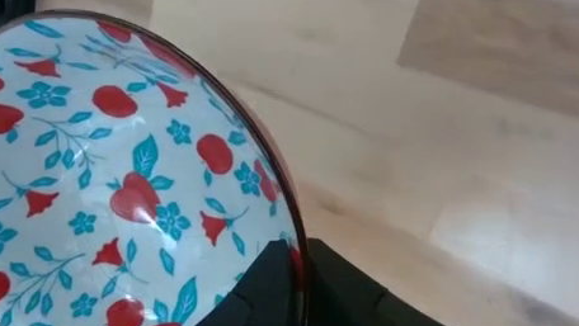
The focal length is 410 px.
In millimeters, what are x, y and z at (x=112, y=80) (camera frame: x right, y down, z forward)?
(-59, -27, 134)

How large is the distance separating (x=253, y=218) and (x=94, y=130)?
6.8 cm

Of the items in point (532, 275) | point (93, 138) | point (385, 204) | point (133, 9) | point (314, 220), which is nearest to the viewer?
point (93, 138)

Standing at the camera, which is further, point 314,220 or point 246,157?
point 314,220

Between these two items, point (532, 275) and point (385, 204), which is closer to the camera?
point (532, 275)

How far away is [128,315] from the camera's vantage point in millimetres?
146

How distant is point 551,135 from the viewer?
20.5 cm

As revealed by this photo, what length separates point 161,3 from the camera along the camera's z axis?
35.2 centimetres

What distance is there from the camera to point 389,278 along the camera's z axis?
0.835 feet

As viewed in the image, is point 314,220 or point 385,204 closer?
point 385,204

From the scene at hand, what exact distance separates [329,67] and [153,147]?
0.155 metres

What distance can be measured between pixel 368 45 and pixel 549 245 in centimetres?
14.4

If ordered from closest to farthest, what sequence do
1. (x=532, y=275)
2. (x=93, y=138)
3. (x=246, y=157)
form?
(x=246, y=157), (x=93, y=138), (x=532, y=275)

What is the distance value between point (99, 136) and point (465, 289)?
20.3 cm

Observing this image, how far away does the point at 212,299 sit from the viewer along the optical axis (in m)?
0.139

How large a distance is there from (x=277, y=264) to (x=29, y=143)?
112 millimetres

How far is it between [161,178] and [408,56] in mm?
160

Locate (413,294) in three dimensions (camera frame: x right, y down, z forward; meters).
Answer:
(0.074, 0.079, 0.247)

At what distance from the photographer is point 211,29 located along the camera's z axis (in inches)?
12.69

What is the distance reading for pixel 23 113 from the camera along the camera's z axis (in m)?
0.139

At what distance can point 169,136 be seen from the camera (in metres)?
0.140

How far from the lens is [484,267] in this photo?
224 mm

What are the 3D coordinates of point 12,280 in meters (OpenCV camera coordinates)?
(-0.102, 0.043, 0.140)
